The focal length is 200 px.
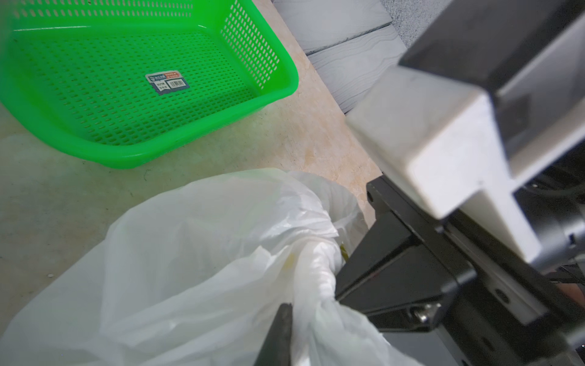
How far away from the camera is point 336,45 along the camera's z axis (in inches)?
24.52

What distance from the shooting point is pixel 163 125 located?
30.7 centimetres

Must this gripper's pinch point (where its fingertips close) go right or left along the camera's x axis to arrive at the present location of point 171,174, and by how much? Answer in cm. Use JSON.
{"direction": "left", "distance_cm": 18.4}

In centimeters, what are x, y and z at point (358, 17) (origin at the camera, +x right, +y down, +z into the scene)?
(16.3, -45.9, 56.8)

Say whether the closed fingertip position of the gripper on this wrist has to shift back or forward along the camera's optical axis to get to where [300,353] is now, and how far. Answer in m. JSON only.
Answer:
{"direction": "back", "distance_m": 0.023}

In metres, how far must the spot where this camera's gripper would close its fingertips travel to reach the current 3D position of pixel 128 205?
0.269

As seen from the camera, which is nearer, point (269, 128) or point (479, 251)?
point (479, 251)

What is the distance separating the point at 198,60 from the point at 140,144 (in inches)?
10.24

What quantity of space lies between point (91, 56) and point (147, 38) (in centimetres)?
9.0

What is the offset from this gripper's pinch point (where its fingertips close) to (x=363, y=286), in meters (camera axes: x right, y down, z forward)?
(0.032, -0.007, 0.008)

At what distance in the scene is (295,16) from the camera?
0.630 m

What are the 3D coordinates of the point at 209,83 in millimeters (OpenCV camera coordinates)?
(-167, -191, 379)

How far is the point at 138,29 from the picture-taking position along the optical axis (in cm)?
33.3

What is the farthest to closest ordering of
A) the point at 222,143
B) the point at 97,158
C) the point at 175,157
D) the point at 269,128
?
the point at 269,128, the point at 222,143, the point at 175,157, the point at 97,158

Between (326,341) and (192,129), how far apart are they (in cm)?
24.9

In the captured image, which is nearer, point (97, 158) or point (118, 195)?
point (97, 158)

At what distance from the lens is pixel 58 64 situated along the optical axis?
0.845 feet

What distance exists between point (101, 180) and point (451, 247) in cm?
34.7

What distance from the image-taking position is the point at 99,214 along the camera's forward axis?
236 mm

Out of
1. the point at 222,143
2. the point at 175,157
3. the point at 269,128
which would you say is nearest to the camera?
the point at 175,157

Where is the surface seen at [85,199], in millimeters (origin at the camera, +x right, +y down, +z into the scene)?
(-244, 6, 233)

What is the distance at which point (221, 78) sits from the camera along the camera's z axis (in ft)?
1.309

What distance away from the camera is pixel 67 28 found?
27.1cm

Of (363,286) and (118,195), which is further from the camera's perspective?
(118,195)

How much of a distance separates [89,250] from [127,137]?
0.139 metres

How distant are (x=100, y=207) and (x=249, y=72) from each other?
340 mm

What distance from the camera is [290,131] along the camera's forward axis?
0.470m
